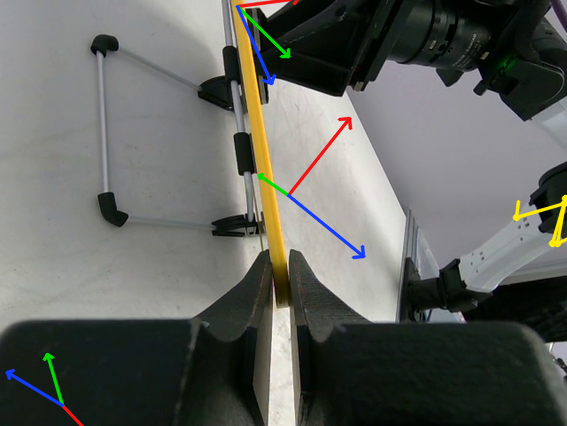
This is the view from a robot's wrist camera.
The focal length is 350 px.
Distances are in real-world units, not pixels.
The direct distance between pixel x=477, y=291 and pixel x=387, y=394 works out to 68 centimeters.
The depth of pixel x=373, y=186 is 77 centimeters.
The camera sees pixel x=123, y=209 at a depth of 27 centimeters.
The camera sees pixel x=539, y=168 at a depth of 80 centimeters.
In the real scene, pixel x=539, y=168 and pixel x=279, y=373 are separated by 79 centimeters, point to point.
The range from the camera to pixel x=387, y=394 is 3 centimeters.
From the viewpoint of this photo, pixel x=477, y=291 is 61 centimeters away.
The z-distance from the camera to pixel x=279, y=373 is 35 centimeters.
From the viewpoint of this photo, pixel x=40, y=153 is 23 centimeters away.
